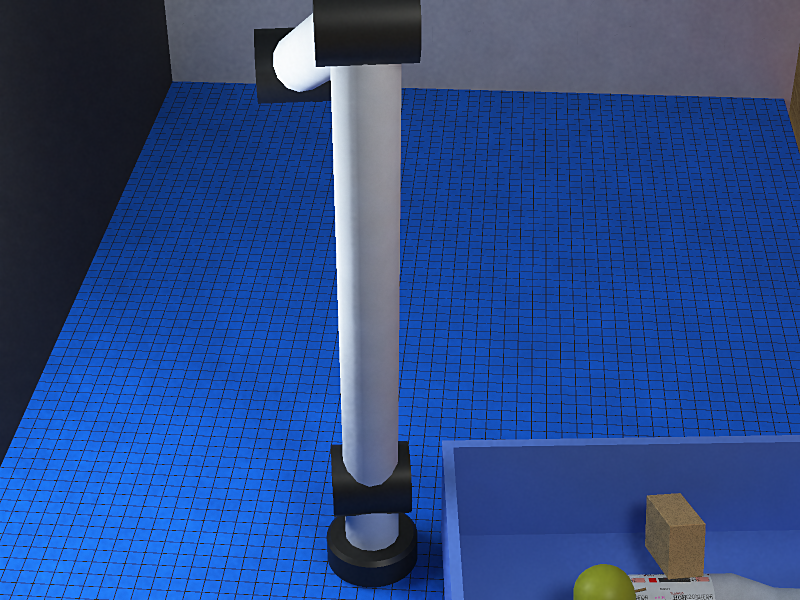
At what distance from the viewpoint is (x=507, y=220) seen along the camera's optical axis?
204.3 cm

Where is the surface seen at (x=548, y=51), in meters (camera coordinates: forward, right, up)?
(2.316, 0.227, 0.381)

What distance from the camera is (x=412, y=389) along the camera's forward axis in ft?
5.707

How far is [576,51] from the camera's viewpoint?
91.06 inches

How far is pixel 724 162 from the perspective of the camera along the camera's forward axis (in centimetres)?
216.9

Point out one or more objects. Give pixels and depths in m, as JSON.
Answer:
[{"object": "box", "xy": [675, 536], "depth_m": 1.389}]

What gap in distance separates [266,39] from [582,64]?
3.462ft

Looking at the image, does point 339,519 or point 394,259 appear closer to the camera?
point 394,259

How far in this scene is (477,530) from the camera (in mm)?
1533

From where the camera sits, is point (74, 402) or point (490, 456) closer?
point (490, 456)

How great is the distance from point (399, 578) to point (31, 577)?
1.195 feet

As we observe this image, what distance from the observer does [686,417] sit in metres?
1.694

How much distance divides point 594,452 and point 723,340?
404 mm

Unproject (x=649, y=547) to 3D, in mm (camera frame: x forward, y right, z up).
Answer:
(1454, 240, -238)

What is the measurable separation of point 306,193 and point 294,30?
0.849 m

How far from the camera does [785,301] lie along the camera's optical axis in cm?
188.0

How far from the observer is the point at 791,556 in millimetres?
1508
